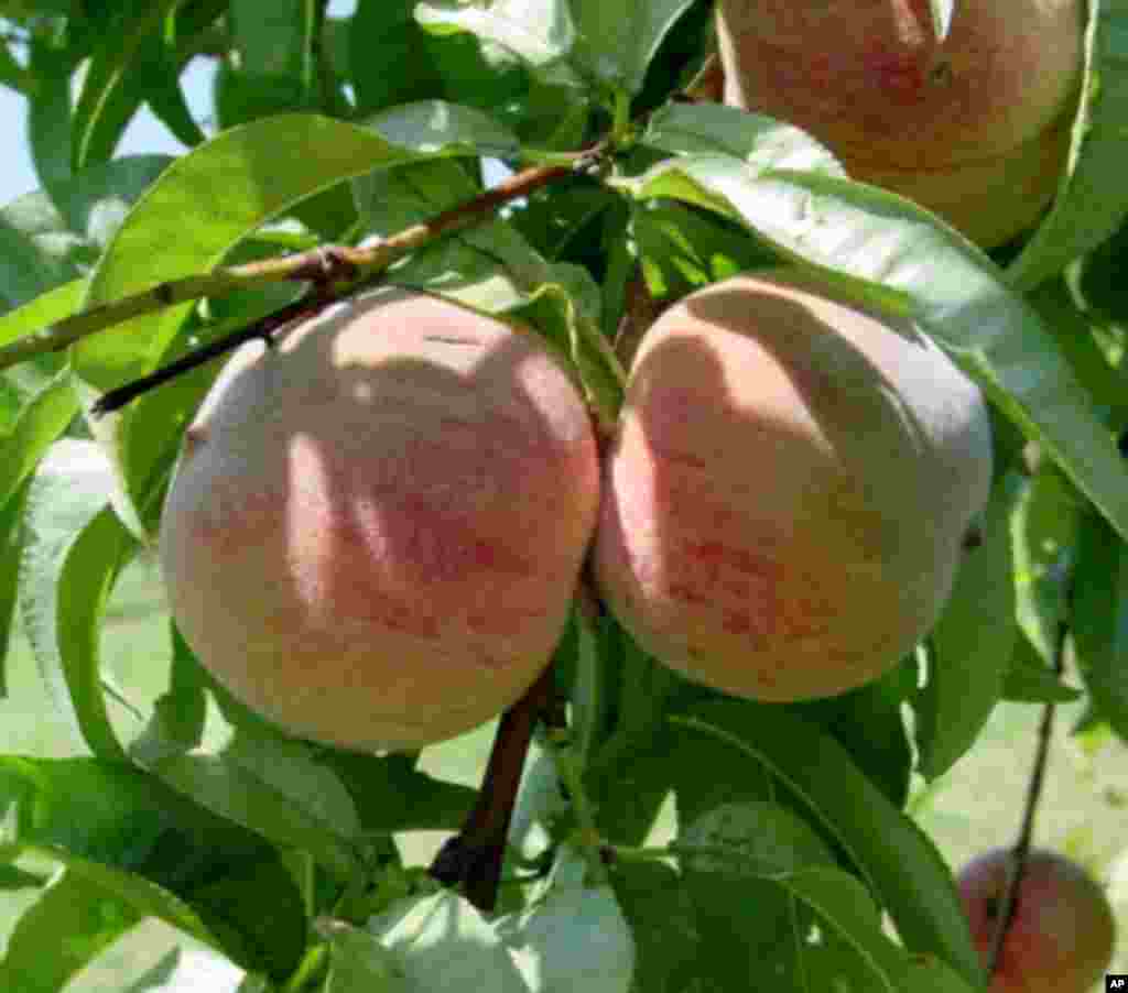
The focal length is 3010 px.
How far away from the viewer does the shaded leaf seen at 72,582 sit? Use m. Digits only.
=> 0.541
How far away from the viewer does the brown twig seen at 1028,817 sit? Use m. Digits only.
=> 0.834
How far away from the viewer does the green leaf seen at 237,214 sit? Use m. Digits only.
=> 0.504
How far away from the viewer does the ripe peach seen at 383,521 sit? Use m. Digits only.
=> 0.478
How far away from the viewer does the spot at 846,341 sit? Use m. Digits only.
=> 0.494
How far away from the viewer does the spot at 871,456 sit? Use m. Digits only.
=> 0.487
